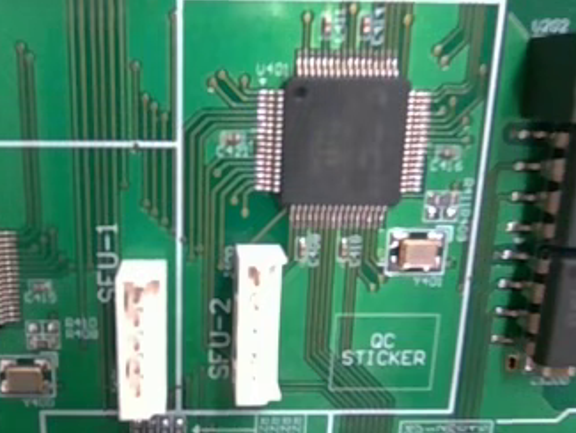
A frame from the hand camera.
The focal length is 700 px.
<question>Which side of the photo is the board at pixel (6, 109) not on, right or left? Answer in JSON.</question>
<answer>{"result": "right"}</answer>
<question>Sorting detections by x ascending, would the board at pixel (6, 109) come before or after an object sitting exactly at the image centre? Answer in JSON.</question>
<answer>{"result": "before"}</answer>
